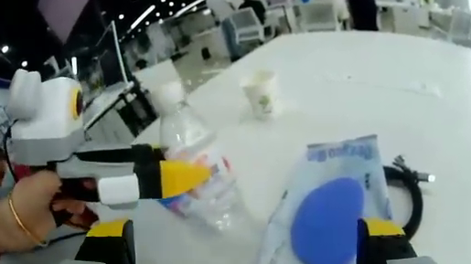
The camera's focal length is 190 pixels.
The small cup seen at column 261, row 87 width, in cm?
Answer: roughly 5.8 centimetres
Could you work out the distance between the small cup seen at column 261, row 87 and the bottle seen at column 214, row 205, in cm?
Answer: roughly 22.9 centimetres
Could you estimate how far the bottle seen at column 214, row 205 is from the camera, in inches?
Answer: roughly 7.5 inches
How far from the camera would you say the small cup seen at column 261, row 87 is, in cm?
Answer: roughly 34.0 centimetres
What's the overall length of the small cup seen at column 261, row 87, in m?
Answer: roughly 0.096 metres
